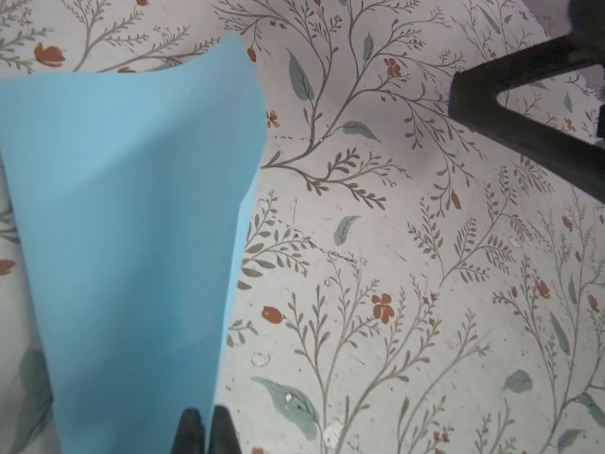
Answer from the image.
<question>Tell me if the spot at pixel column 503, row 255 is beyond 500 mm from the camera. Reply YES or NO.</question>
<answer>NO</answer>
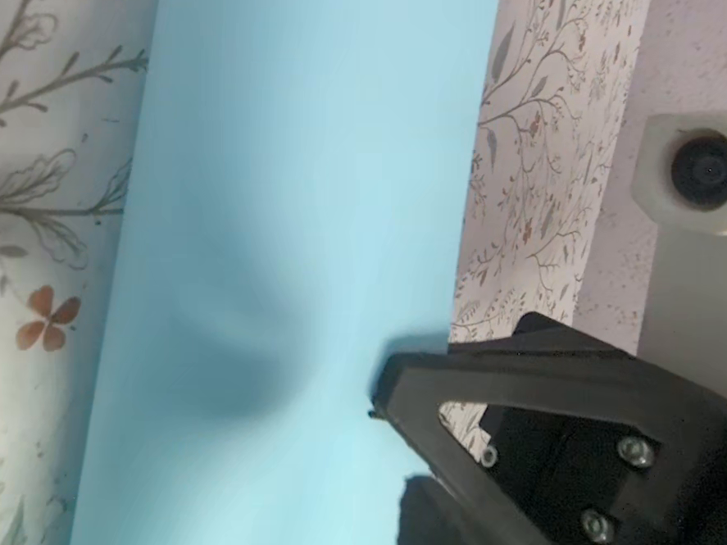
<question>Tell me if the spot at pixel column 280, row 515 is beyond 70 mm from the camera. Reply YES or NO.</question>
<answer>YES</answer>
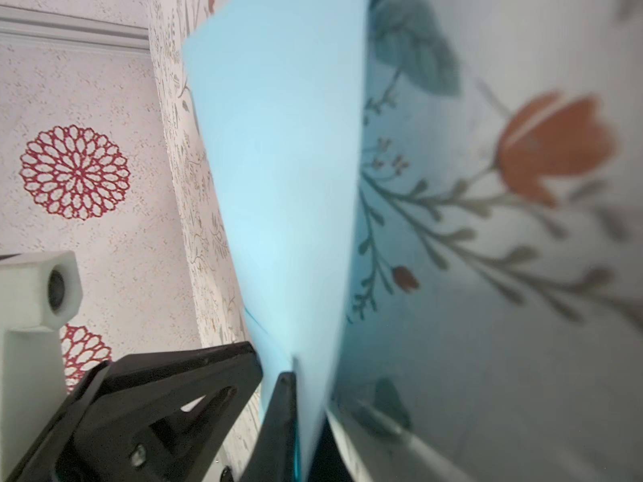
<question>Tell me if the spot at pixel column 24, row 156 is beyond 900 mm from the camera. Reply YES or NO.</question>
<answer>NO</answer>
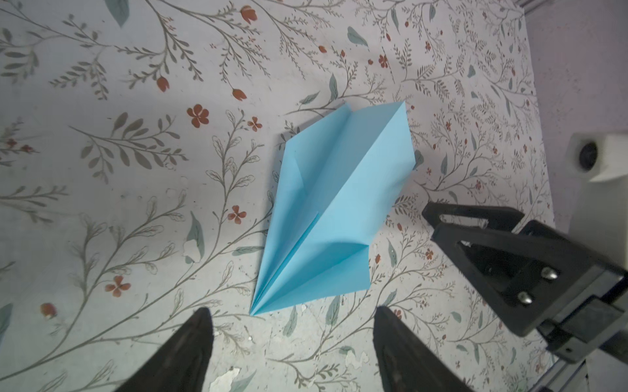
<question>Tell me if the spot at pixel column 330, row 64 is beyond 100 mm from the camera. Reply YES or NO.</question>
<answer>YES</answer>
